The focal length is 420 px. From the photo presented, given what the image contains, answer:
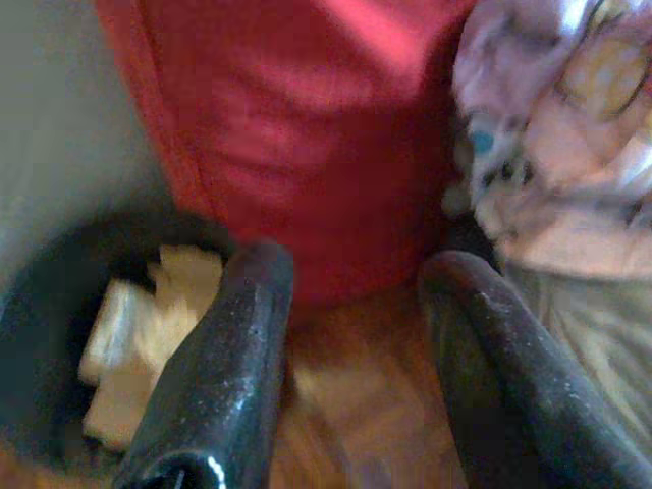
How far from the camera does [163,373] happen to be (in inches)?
2.53

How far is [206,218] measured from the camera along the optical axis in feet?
1.560

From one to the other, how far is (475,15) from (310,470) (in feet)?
2.083

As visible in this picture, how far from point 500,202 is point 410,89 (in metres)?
0.144

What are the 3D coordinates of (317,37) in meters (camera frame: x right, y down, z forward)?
(-0.004, -0.139, 0.271)

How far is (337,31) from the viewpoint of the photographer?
27.3 cm

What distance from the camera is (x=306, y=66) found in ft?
0.972

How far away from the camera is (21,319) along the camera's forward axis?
47.1cm

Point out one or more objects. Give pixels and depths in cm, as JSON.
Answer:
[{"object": "red pillows", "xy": [307, 153], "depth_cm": 40.2}]

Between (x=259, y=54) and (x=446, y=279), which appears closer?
(x=446, y=279)

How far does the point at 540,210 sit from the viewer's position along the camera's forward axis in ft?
1.181

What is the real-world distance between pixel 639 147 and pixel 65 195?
57.8 cm

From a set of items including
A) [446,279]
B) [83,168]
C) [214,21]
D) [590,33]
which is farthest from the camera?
[83,168]

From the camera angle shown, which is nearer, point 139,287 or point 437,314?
point 437,314

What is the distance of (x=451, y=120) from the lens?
415 millimetres

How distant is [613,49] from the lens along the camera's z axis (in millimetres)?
313

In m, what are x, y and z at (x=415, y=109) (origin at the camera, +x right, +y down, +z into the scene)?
(0.094, -0.139, 0.417)

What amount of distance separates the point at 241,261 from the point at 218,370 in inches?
1.24
